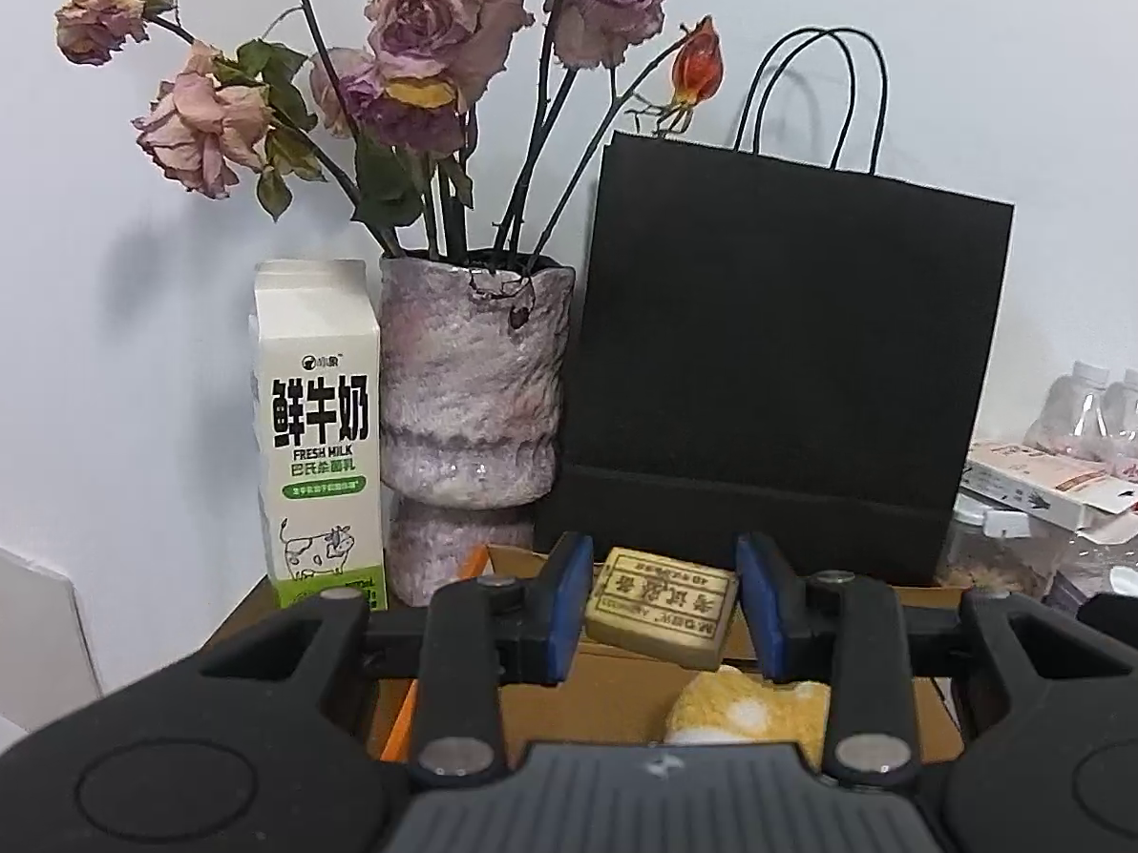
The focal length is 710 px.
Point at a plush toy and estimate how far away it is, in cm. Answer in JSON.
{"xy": [726, 707], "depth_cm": 32.0}
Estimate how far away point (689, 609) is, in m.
0.14
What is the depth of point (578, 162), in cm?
49.1
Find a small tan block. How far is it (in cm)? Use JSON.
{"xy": [651, 604], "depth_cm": 14.2}
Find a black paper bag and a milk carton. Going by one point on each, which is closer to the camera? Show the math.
Black paper bag: at (778, 345), depth ≈ 41.8 cm
Milk carton: at (312, 320), depth ≈ 36.4 cm
Compare the depths: 36.4 < 41.8
Closer to the camera: milk carton
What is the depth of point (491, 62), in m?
0.30
